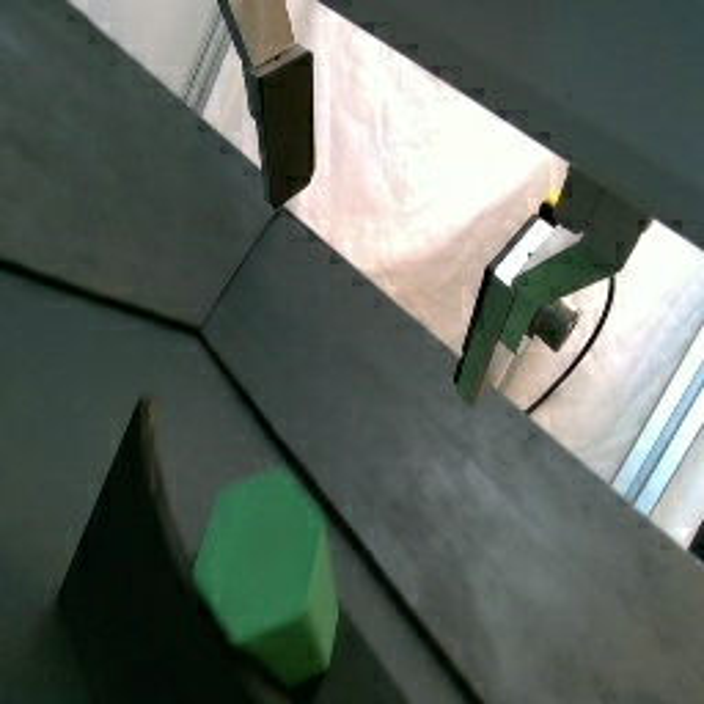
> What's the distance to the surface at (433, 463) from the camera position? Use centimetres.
39.8 centimetres
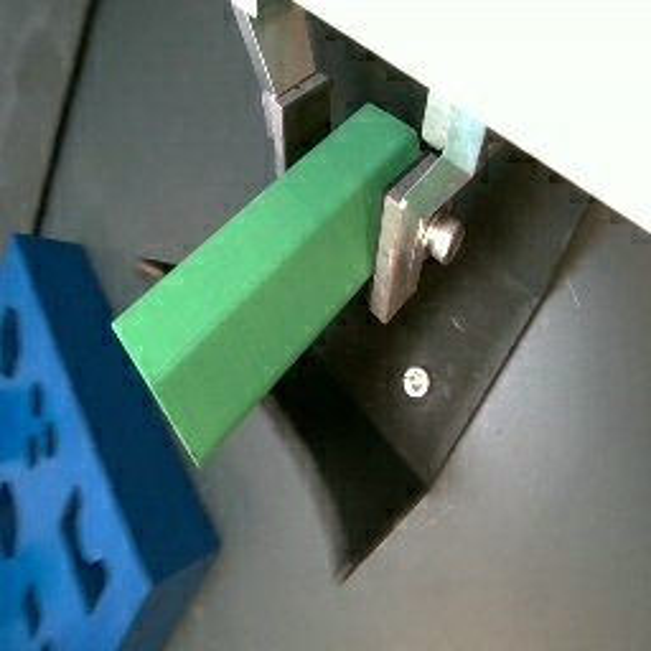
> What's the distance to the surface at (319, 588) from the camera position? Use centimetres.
20.0 centimetres
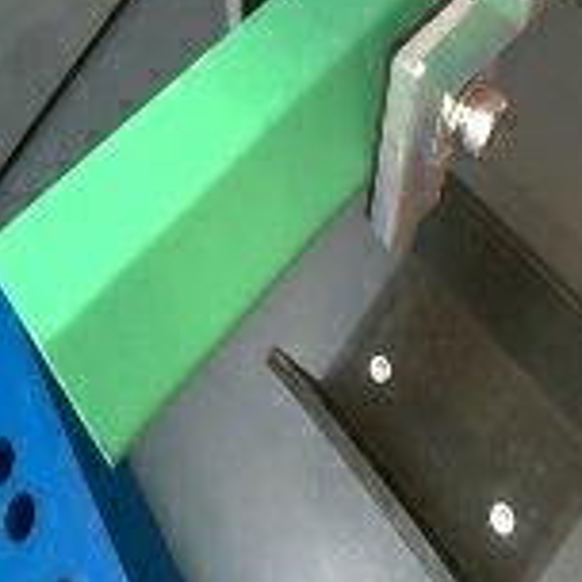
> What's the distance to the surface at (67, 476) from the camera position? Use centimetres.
30.0 centimetres
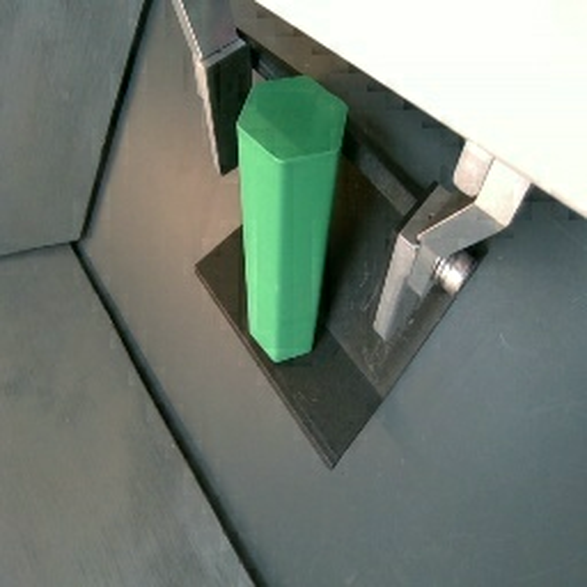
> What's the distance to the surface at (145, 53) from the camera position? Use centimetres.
28.1 centimetres
